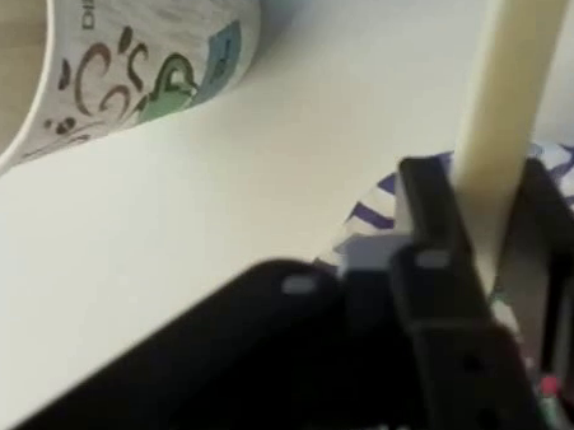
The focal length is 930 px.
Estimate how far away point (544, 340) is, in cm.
14.0
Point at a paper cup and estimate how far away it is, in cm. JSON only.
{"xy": [150, 9], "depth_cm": 24.0}
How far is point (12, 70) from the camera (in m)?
0.289
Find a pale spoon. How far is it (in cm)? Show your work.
Location: (526, 33)
Edge pixels: (469, 88), (538, 106)
Size in the image = √((538 − 469)² + (106 − 88)²) = 71 px
Actual size ≈ 1.1 cm
Distance from the camera = focal length × actual size ÷ size in the image = 930 × 1.1 ÷ 71 = 14.4 cm
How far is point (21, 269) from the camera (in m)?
0.368
